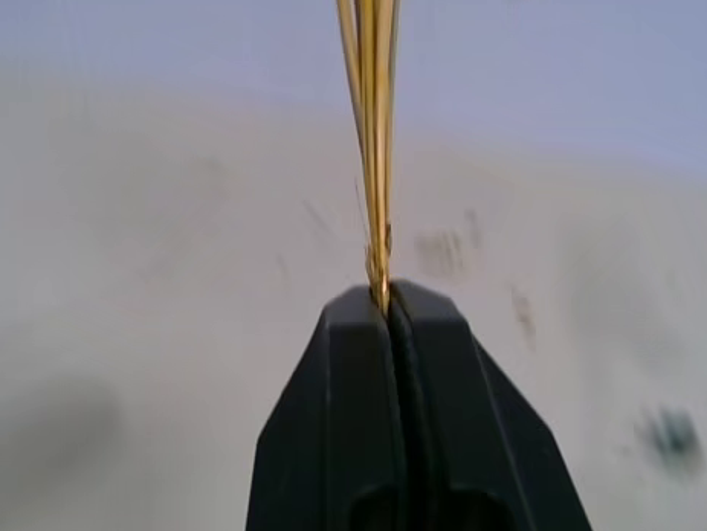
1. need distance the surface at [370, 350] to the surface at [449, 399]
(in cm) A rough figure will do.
1 cm
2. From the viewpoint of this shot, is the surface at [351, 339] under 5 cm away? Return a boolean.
False
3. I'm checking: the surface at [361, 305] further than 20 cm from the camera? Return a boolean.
False
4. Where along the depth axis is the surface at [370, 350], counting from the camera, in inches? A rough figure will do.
The camera is 3 in from the surface at [370, 350].
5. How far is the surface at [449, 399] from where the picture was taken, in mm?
Close to 66 mm.
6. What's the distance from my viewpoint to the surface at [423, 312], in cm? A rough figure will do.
Close to 8 cm.
